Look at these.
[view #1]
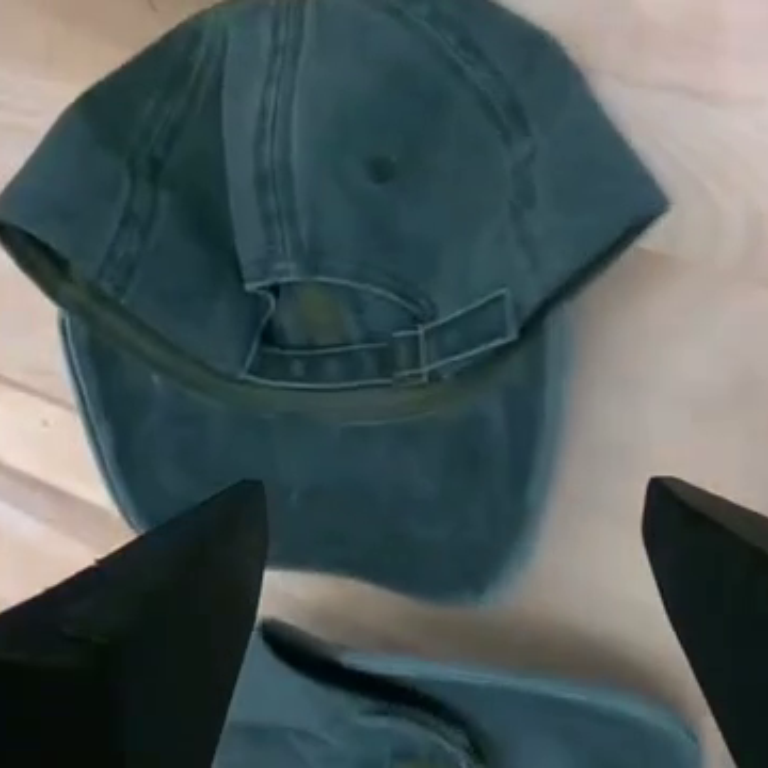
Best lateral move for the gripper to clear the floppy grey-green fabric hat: right.
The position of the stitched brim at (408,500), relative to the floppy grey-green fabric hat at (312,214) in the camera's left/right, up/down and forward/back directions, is 1.3 inches to the right, 4.0 inches down and 1.3 inches forward.
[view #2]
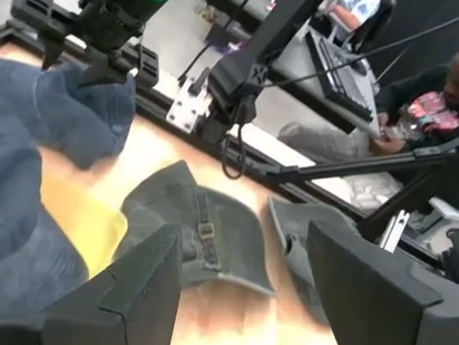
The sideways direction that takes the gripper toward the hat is left.
